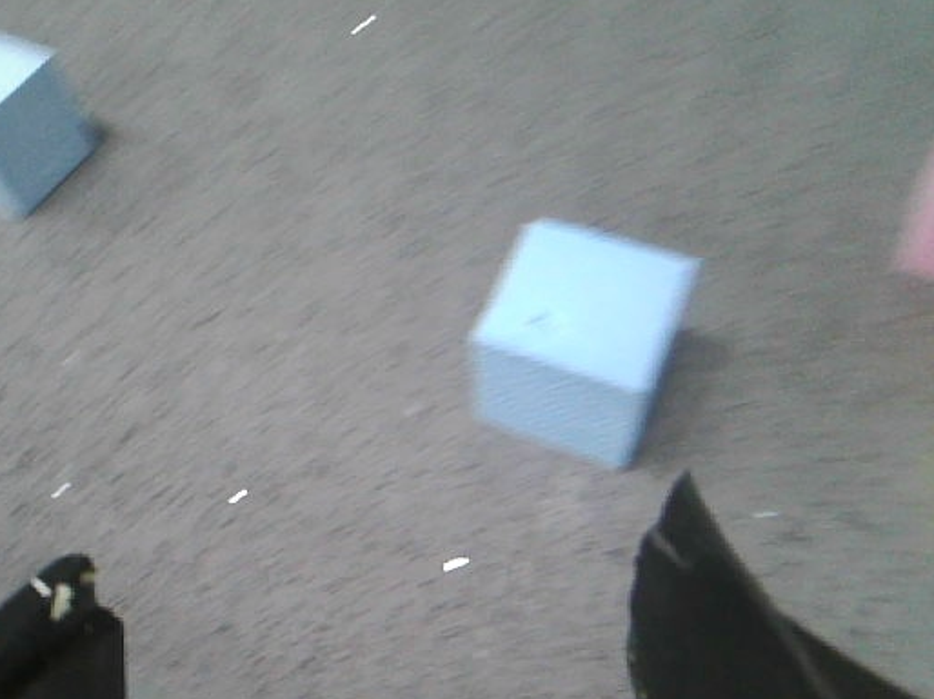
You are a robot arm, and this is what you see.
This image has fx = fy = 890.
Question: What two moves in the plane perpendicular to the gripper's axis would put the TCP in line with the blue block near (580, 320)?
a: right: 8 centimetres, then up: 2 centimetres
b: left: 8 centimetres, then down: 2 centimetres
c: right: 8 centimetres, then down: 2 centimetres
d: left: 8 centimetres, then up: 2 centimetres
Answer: c

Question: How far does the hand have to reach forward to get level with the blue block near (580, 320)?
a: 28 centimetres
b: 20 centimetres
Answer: b

